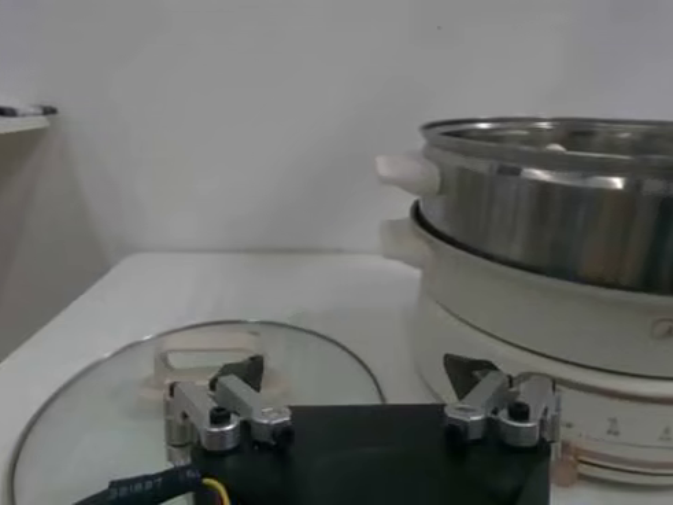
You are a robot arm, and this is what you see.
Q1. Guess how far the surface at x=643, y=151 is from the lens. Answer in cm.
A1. 43.8 cm

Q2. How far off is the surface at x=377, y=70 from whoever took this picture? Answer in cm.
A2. 62.7 cm

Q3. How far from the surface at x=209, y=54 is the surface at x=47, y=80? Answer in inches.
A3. 9.4 in

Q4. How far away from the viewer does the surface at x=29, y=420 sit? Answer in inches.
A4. 14.1 in

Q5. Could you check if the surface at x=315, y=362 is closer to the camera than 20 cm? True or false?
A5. False

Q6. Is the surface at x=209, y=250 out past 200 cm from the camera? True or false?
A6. False

